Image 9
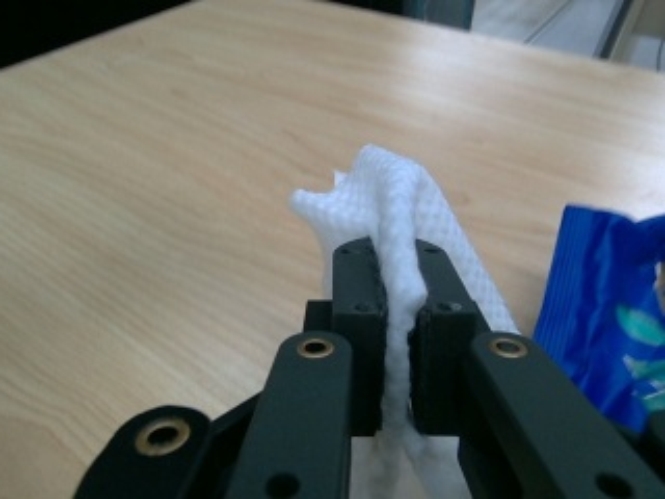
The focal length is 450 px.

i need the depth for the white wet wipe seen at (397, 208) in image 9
~0.096 m

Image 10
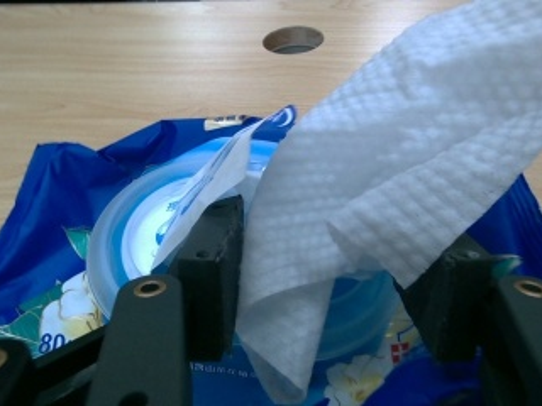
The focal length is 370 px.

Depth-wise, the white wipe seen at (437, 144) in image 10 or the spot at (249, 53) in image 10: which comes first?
The white wipe seen at (437, 144) in image 10

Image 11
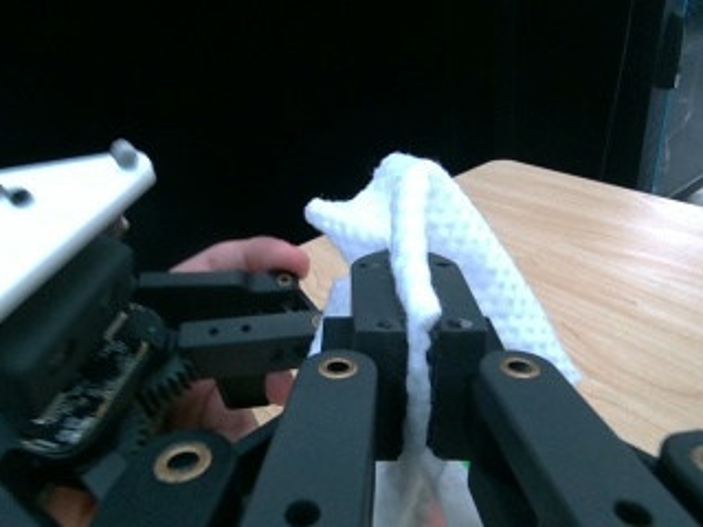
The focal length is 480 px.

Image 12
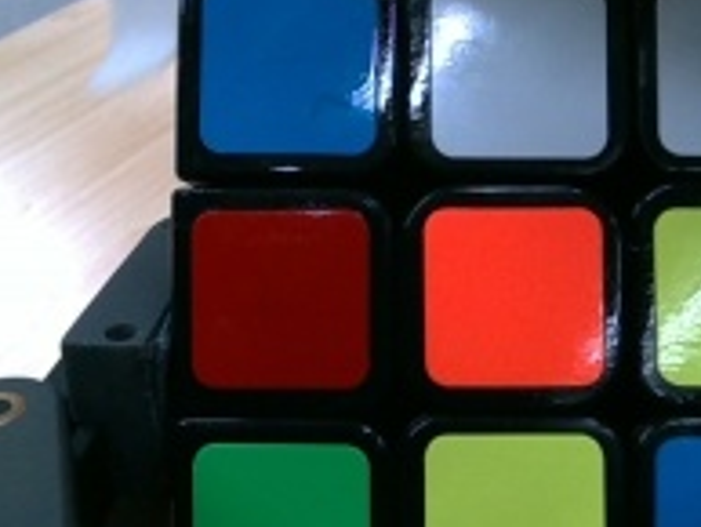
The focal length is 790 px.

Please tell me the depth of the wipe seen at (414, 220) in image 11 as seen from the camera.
~0.098 m

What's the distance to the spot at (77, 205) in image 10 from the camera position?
~0.155 m

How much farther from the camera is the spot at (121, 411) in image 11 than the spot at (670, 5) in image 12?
0.061 m

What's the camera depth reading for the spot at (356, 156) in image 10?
~0.074 m

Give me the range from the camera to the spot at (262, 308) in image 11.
~0.165 m

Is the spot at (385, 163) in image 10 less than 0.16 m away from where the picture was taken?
Yes

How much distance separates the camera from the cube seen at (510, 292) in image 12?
~0.073 m

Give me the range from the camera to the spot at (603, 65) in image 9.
~0.381 m

